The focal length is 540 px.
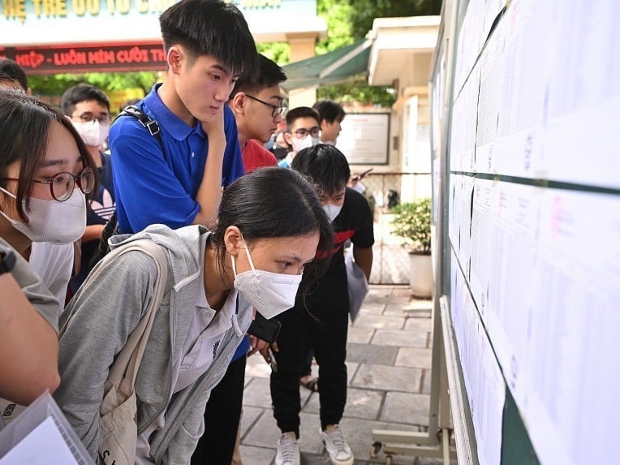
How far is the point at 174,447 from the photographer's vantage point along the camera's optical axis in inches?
62.8

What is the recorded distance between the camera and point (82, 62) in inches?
352

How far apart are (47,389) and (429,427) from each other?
245 centimetres

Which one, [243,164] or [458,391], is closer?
[458,391]

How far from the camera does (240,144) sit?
265 cm

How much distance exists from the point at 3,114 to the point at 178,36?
74cm

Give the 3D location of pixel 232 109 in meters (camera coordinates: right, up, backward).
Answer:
(-0.35, 0.56, -2.45)

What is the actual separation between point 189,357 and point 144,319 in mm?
283

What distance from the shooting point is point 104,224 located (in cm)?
283

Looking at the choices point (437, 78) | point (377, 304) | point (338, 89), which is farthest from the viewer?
point (338, 89)

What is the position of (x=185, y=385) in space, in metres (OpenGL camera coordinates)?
(-0.38, -0.46, -1.62)

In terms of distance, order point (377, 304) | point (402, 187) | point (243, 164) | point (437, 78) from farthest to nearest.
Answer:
point (402, 187) → point (377, 304) → point (437, 78) → point (243, 164)

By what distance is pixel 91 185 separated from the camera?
152 cm

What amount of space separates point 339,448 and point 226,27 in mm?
2158

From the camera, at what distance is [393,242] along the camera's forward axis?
736 cm

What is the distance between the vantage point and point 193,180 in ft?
6.55

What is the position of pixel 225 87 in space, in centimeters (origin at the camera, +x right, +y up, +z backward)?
(-30, 51, -189)

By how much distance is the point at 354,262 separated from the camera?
10.8ft

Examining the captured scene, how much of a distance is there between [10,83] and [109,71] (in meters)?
6.71

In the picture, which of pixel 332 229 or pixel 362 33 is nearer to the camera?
pixel 332 229

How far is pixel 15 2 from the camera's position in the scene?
28.4 feet

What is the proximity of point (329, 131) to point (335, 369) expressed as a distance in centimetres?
246

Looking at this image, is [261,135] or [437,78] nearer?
[261,135]
